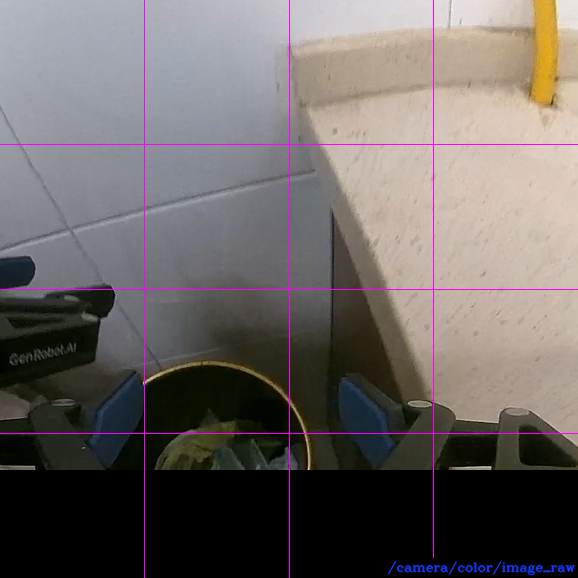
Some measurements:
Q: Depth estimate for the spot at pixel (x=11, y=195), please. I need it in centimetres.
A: approx. 30.7 centimetres
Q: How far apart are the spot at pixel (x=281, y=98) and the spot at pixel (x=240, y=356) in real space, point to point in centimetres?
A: approx. 34.9 centimetres
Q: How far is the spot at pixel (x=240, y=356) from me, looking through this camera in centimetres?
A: approx. 54.7 centimetres
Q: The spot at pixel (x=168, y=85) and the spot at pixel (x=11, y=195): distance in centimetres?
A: approx. 15.6 centimetres
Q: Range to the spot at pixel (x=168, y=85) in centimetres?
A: approx. 28.0 centimetres
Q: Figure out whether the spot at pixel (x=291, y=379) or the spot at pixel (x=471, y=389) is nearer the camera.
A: the spot at pixel (x=471, y=389)
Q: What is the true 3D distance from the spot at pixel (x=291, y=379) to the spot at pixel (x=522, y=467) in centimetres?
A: approx. 57.7 centimetres
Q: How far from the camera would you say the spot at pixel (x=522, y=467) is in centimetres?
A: approx. 6.3 centimetres
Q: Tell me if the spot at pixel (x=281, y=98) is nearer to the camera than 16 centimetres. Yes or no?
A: no
